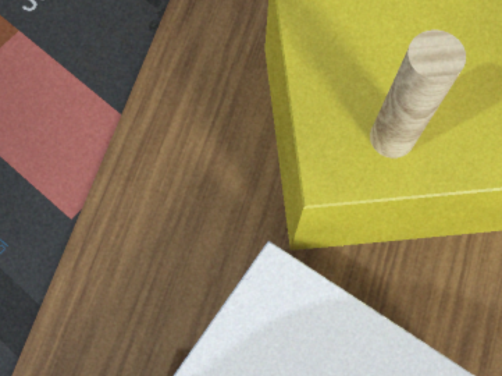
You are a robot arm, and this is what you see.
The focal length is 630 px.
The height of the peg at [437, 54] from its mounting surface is 0.036 meters.
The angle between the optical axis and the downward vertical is 21 degrees.
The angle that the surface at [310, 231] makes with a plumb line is 0 degrees.
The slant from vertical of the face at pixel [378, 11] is 90 degrees.
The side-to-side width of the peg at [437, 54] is 0.011 meters.
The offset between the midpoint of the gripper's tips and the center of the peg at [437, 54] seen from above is 0.103 meters.
